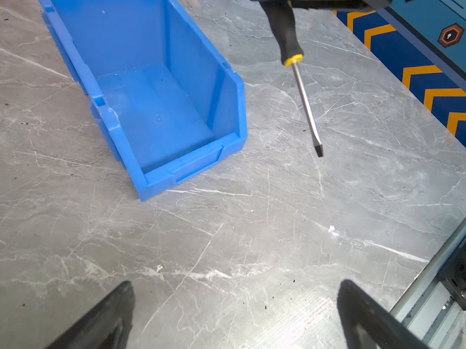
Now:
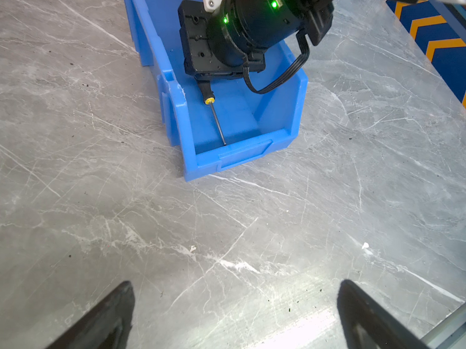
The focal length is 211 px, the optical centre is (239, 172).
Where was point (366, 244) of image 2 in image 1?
[331, 227]
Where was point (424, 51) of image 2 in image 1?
[362, 40]
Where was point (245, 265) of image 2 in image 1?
[216, 273]
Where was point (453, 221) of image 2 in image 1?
[408, 189]
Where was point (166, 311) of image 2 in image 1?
[137, 338]
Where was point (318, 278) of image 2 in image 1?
[290, 269]
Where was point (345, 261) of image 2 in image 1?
[314, 247]
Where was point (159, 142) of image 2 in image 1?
[112, 168]
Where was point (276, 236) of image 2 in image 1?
[243, 238]
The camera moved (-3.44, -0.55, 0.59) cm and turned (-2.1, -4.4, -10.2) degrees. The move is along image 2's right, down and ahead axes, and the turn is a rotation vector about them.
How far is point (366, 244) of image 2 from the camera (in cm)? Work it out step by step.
Match in image 1: (331, 227)
Lens distortion: small, but non-square pixels can throw off triangulation
Depth by eye ≈ 30.6 cm
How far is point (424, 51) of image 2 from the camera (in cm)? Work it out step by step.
Match in image 1: (362, 40)
Lens distortion: small, but non-square pixels can throw off triangulation
Depth by eye ≈ 63.2 cm
